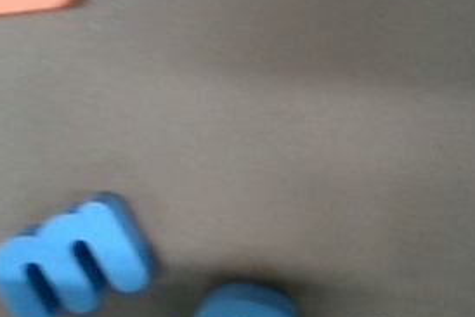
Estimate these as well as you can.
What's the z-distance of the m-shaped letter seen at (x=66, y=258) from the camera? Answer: 15.9 cm
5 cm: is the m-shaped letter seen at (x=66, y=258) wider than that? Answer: no
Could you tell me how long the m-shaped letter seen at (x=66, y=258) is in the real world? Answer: 3.8 cm
